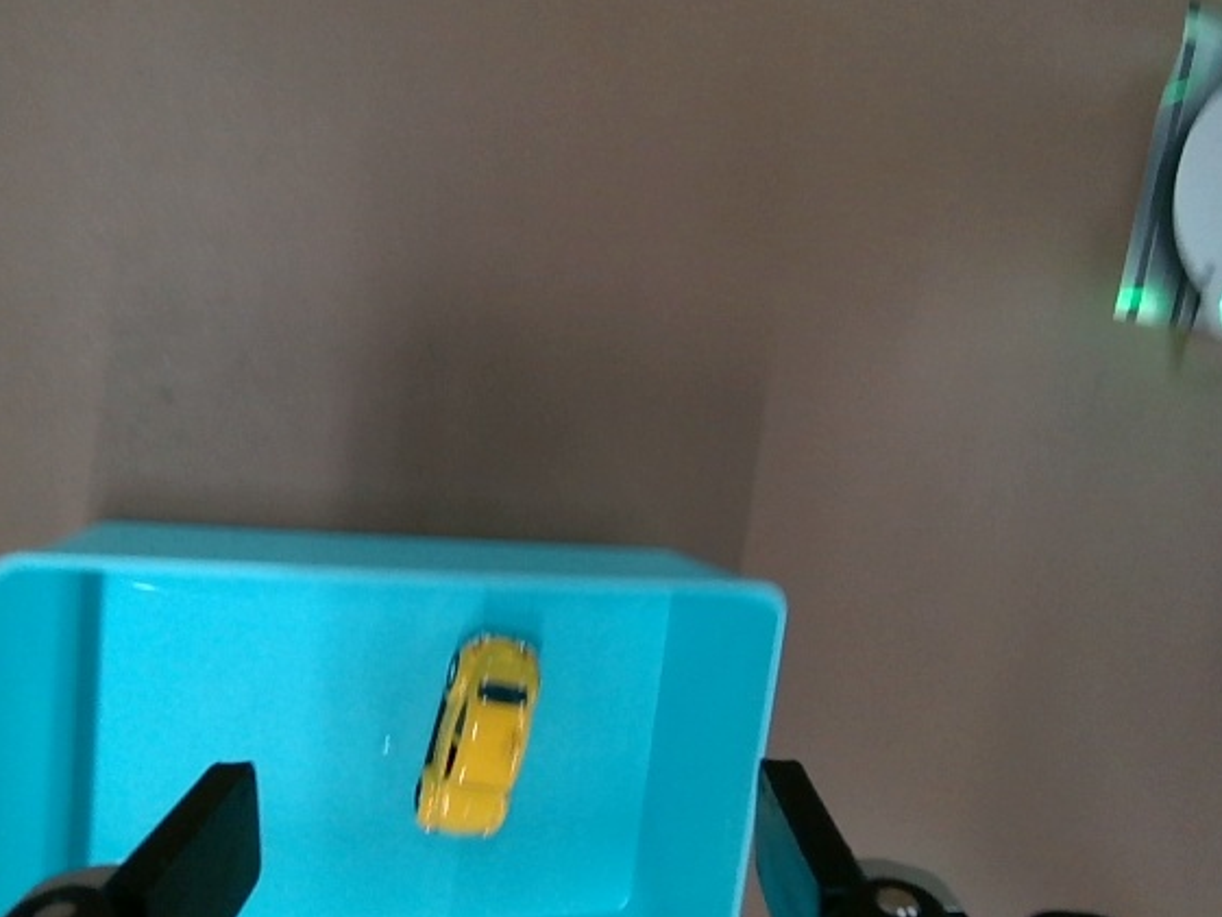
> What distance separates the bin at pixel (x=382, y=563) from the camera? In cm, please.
~34.3cm
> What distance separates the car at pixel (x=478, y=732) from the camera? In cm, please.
~40.8cm
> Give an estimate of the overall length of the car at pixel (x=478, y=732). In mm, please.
~100mm
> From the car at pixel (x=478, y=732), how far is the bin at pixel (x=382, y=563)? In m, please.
~0.116m
